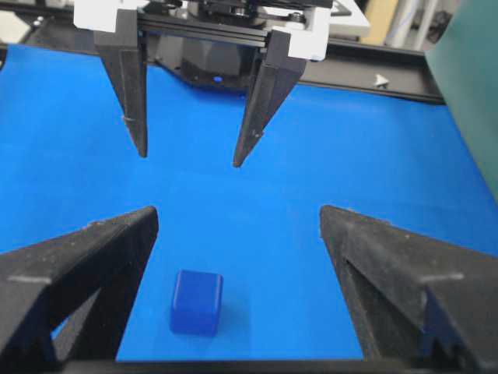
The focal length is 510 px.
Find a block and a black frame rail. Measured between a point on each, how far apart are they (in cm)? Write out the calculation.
Block: at (196, 301), depth ≈ 40.5 cm
Black frame rail: at (405, 77), depth ≈ 85.9 cm
Offset in the image plane ≈ 42.1 cm
Depth offset = 85.9 − 40.5 = 45.4 cm
Distance = √(offset in the image plane² + depth offset²) = √(42.1² + 45.4²) = 61.9 cm
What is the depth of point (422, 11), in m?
2.86
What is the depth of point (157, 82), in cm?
72.9
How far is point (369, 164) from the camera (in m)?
0.65
